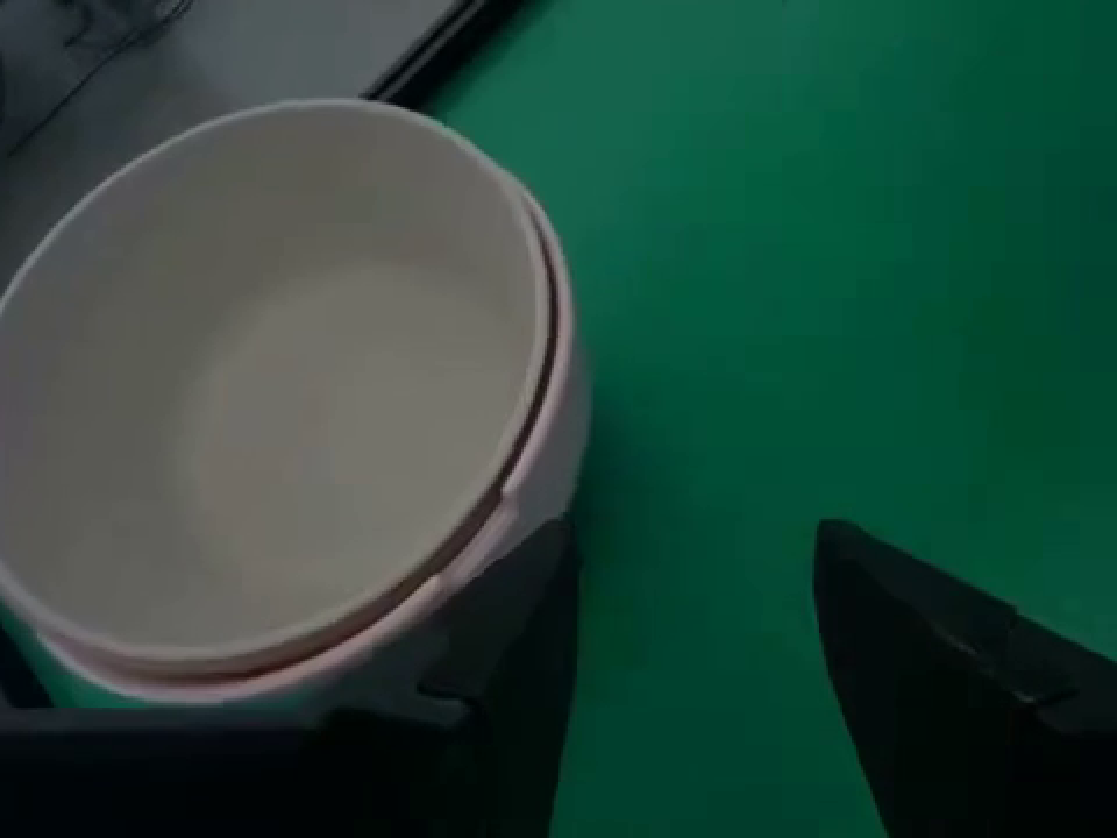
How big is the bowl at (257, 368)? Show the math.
Real size ≈ 17.7 cm
Edge pixels: (115, 666), (394, 108)
Size in the image = sqrt((394 - 115)^2 + (666 - 108)^2) = 624 px
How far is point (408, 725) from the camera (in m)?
0.052
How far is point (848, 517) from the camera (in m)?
0.257
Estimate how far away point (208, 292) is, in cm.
25.6
